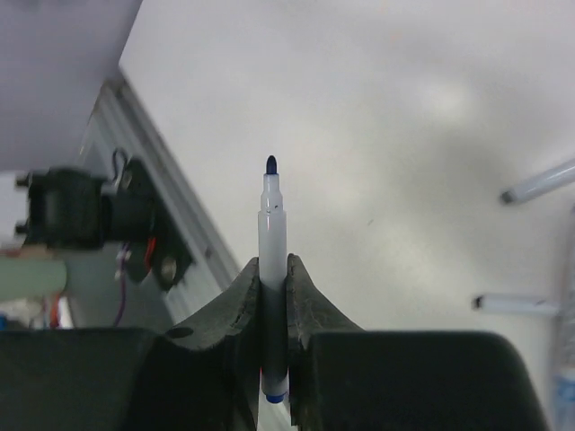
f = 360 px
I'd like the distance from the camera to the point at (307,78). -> Around 31.3 cm.
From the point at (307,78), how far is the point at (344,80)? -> ~4.0 cm
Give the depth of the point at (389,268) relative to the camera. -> 25.4 cm from the camera.
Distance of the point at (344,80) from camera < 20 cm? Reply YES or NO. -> NO
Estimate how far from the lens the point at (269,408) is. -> I'd estimate 10.9 cm.
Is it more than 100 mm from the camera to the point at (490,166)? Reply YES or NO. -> YES
